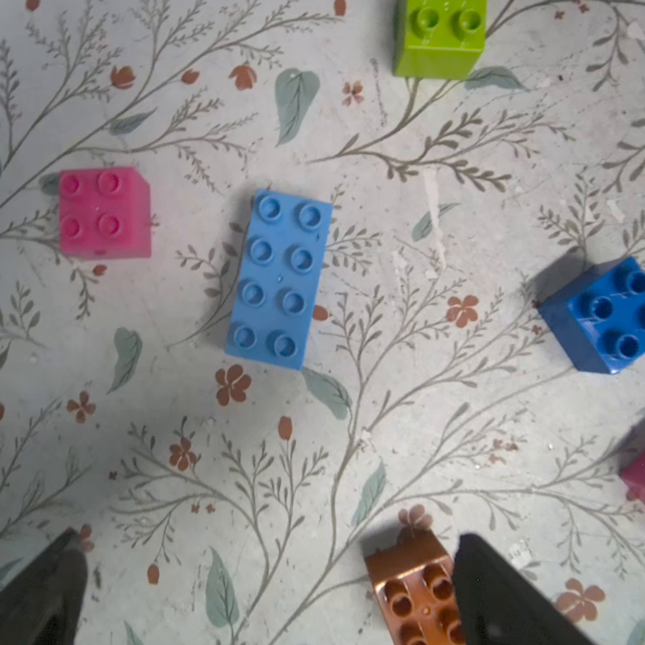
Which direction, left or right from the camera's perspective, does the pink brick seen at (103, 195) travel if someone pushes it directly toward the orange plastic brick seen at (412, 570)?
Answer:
right
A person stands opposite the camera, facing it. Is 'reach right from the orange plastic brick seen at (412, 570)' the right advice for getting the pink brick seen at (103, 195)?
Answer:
yes
